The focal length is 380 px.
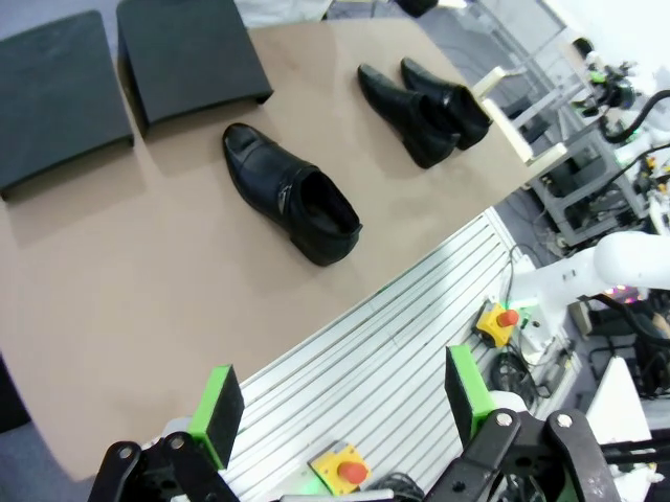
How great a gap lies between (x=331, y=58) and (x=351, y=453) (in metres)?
0.79

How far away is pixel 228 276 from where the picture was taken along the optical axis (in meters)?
0.52

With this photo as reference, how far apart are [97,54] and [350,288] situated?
0.53 m

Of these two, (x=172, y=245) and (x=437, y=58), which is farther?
(x=437, y=58)

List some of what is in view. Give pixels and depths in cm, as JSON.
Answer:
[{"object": "stand", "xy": [188, 58], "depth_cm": 50.6}, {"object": "red stop button", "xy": [352, 473], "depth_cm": 53.3}, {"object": "lone shoe", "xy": [293, 194], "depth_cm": 50.3}]

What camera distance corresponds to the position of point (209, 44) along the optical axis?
1.726 feet

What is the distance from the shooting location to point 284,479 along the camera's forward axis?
1.878 ft

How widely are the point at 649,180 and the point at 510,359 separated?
2.31 m

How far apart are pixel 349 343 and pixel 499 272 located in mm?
493

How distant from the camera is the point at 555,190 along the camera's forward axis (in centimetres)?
262.6

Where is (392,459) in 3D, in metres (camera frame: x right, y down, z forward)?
(0.112, 0.394, 0.663)

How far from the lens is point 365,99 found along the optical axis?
0.76 m

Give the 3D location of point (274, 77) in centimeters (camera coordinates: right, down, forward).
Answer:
(-11.5, -34.5, 67.2)

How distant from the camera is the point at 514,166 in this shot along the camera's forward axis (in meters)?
0.93

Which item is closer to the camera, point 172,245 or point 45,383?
point 45,383

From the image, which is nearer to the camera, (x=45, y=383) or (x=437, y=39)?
(x=45, y=383)

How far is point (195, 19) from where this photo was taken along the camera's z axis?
51.3 centimetres

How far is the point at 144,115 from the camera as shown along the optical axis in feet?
1.55
